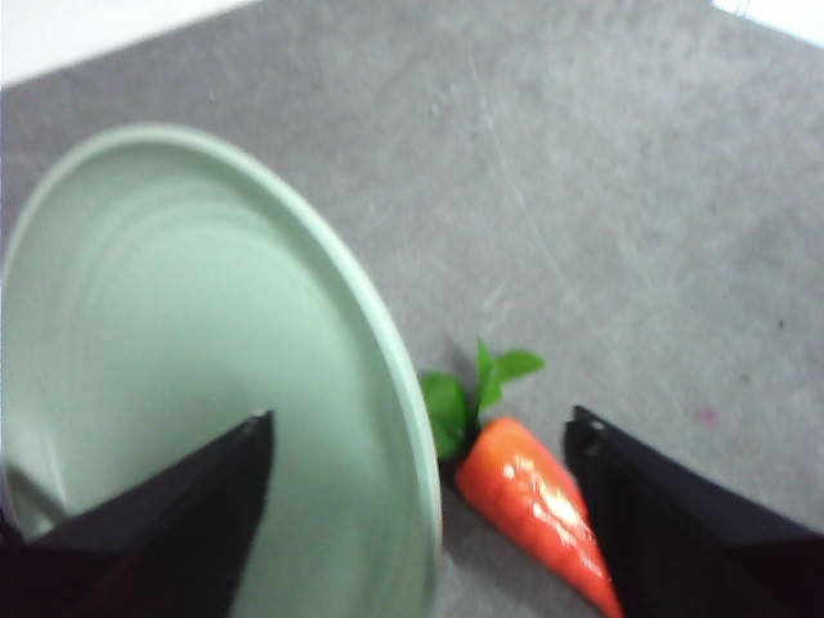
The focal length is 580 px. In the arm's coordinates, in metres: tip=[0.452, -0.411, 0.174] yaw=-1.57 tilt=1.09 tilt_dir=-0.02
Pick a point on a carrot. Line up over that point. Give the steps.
Carrot: pixel (528, 496)
Where the gripper would land: (418, 482)
Offset right in the image ≈ 0.048 m
Offset up in the image ≈ 0.038 m (as if seen from straight overhead; perspective puts the point's pixel below the landing spot)
Image right, in the arm's axes = (cos(yaw), sin(yaw)) = (cos(-1.57), sin(-1.57)) = (0.001, -1.000)
Image up, in the arm's axes = (-sin(yaw), cos(yaw)) = (1.000, 0.001)
Move = offset right · image right + offset up · image up = 0.048 · (0.001, -1.000) + 0.038 · (1.000, 0.001) = (0.038, -0.048) m
Target = tip + move = (0.452, -0.411) + (0.038, -0.048) = (0.490, -0.459) m
Length of the move = √(0.038² + (-0.048)²) = 0.061 m
Lined up to begin with (within 0.02 m)? 0.061 ≥ 0.02, so no
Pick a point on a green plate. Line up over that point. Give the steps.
Green plate: pixel (192, 375)
Where the gripper would land: (418, 482)
Offset right in the image ≈ -0.075 m
Offset up in the image ≈ 0.046 m
Image right, in the arm's axes = (cos(yaw), sin(yaw)) = (cos(-1.57), sin(-1.57)) = (0.001, -1.000)
Image up, in the arm's axes = (-sin(yaw), cos(yaw)) = (1.000, 0.001)
Move = offset right · image right + offset up · image up = -0.075 · (0.001, -1.000) + 0.046 · (1.000, 0.001) = (0.046, 0.075) m
Target = tip + move = (0.452, -0.411) + (0.046, 0.075) = (0.498, -0.336) m
Length of the move = √(0.046² + 0.075²) = 0.088 m
Lined up to begin with (within 0.02 m)? 0.088 ≥ 0.02, so no
